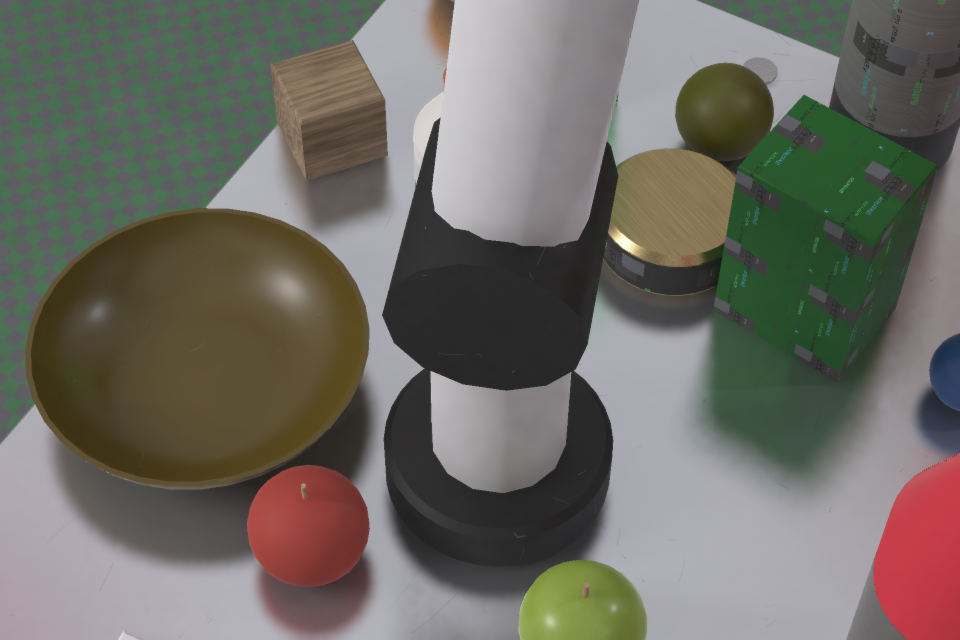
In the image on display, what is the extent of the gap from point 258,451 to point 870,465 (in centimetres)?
31.9

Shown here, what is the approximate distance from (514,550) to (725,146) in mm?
285

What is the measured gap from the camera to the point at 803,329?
103.0cm

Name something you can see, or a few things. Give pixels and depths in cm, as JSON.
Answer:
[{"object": "coin", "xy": [762, 68], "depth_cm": 117.9}, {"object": "cube", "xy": [330, 110], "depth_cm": 109.1}]

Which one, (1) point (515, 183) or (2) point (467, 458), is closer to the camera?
(1) point (515, 183)

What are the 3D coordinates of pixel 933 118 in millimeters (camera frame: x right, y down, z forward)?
(254, -113, 1086)

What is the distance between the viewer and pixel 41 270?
223.5cm

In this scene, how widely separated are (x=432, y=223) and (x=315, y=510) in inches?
7.28

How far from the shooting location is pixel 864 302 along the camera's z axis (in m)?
0.997

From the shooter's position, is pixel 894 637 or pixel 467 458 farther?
pixel 467 458

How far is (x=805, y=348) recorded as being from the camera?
1.041 meters

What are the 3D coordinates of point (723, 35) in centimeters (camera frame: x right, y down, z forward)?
(15.1, -17.6, 119.8)

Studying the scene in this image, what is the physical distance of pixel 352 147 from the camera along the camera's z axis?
111.8 cm

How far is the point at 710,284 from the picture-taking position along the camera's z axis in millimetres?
1073

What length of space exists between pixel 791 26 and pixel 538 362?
1723 millimetres

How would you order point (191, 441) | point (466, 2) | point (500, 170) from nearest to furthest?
point (466, 2) < point (500, 170) < point (191, 441)

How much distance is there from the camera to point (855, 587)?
0.971 m

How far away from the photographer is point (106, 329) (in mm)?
1048
